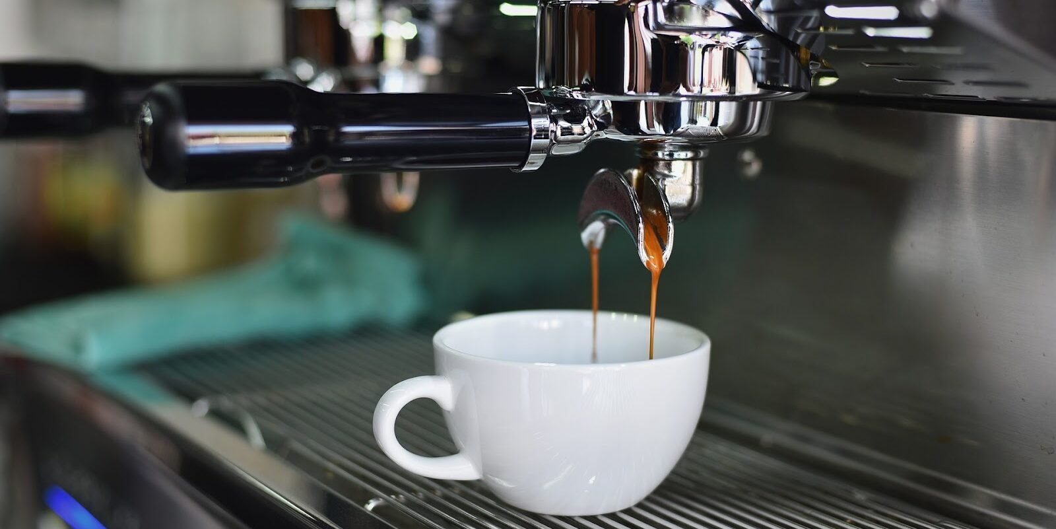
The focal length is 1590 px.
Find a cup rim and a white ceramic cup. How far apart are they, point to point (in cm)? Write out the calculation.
Cup rim: pixel (552, 365), depth ≈ 48.8 cm
White ceramic cup: pixel (558, 405), depth ≈ 48.9 cm
Difference in the image plane ≈ 1.3 cm
Depth difference = 48.9 − 48.8 = 0.1 cm
Distance = √(difference in the image plane² + depth difference²) = √(1.3² + 0.1²) = 1.3 cm
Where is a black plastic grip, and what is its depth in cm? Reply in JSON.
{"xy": [318, 132], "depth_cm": 43.6}
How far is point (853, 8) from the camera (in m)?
0.461
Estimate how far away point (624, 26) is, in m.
0.467
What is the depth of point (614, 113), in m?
0.479
